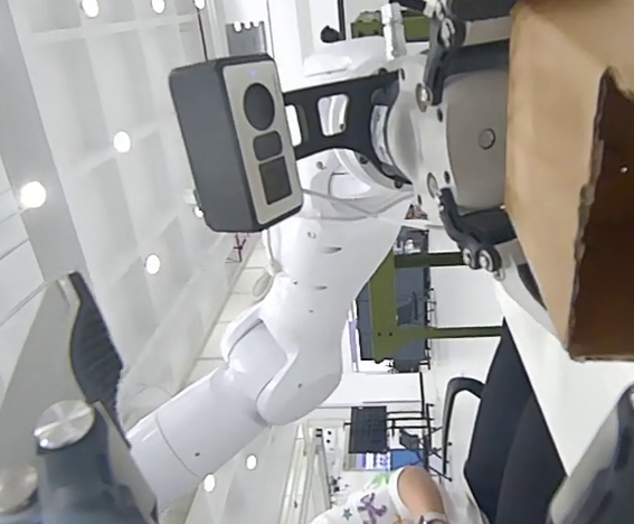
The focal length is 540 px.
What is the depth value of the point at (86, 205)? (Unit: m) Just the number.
5.17
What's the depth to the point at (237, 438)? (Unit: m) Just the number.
0.56
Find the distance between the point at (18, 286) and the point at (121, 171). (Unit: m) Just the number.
1.50
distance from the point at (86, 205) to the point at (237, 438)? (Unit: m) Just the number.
5.10
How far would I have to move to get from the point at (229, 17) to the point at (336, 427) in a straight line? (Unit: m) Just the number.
4.93
